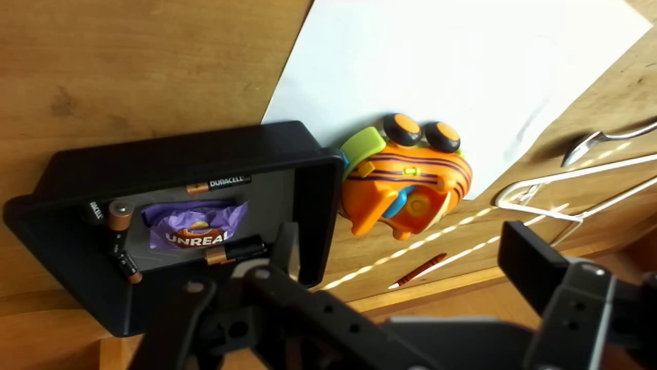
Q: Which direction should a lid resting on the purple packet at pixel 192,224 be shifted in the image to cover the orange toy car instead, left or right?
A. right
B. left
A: A
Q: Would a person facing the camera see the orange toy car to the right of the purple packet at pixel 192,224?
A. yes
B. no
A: B
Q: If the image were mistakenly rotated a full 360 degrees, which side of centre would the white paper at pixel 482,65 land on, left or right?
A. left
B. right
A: B
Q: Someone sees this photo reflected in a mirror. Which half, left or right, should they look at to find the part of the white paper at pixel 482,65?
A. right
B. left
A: B
